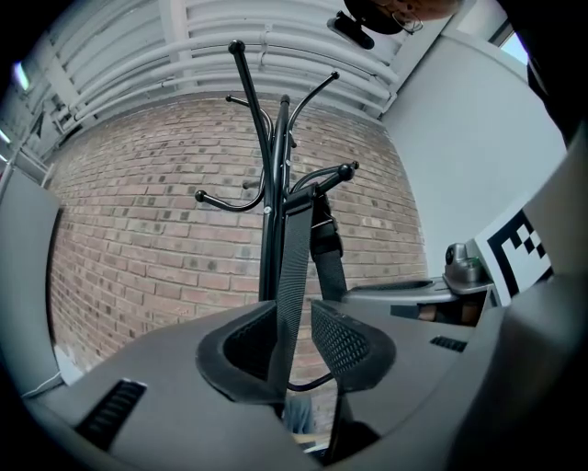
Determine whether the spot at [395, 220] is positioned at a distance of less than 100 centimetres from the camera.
yes
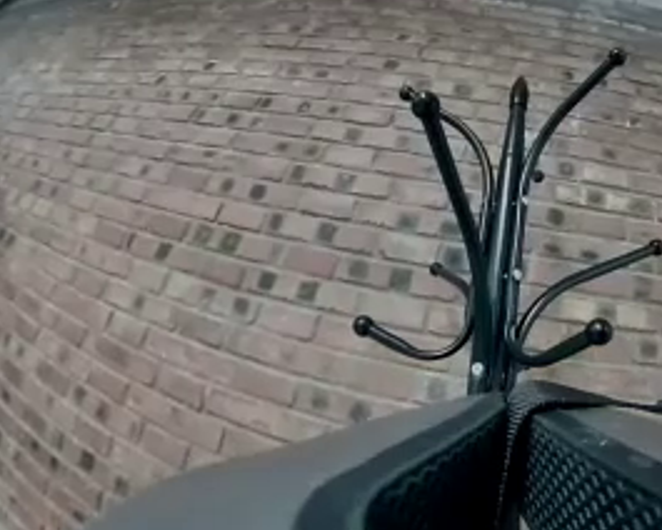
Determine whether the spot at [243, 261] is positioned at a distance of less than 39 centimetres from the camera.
no
